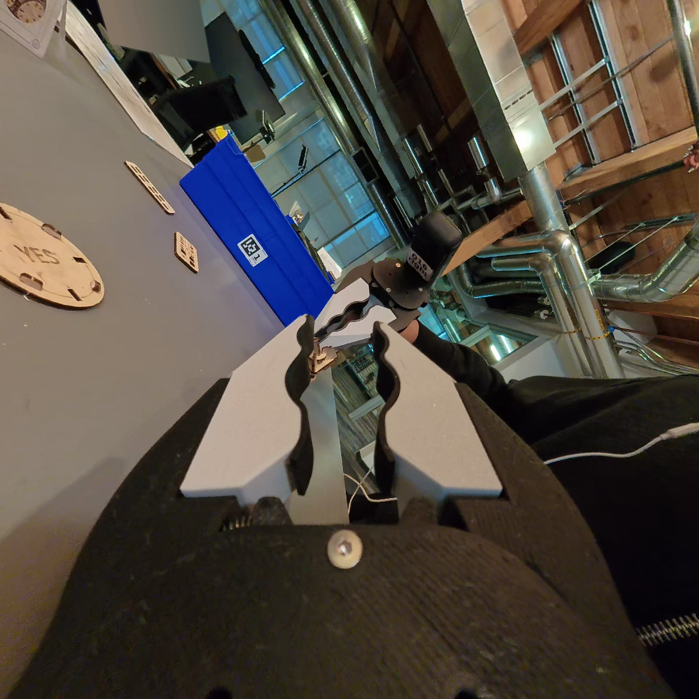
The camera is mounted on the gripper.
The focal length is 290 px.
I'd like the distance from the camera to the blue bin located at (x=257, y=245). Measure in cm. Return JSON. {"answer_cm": 46}
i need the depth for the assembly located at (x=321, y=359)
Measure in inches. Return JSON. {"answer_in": 11}
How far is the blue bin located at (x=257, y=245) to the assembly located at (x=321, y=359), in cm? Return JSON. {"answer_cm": 27}
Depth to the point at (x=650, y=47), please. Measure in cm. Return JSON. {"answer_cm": 197}
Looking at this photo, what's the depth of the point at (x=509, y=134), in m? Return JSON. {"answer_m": 2.25}
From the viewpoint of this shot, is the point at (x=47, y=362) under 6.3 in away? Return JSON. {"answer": true}
